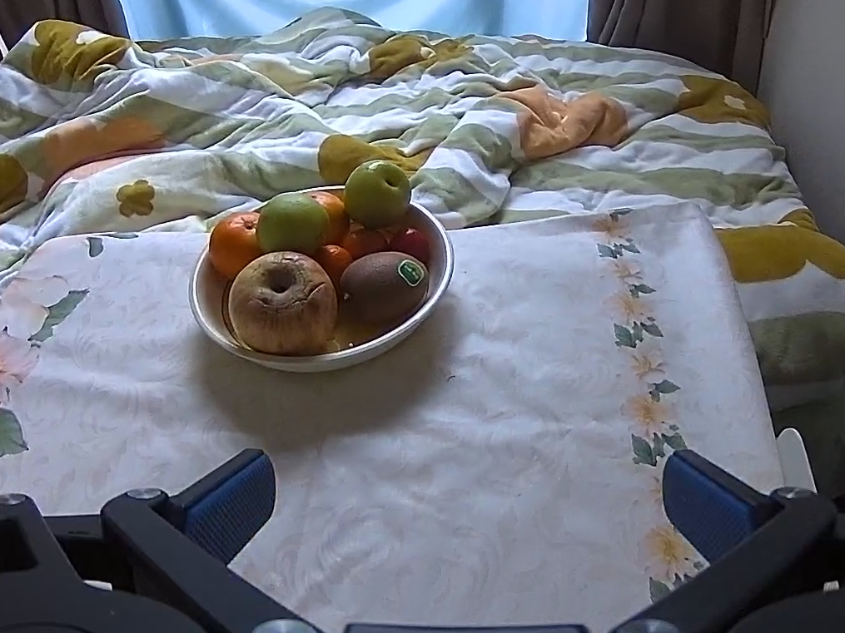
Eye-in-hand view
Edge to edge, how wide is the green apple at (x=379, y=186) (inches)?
It's about 2.0 inches across.

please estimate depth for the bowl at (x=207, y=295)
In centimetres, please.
43.2 centimetres from the camera.

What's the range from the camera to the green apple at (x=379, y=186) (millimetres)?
451 millimetres, roughly.

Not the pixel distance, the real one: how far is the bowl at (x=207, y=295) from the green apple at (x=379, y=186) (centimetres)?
Close to 15.1 centimetres.

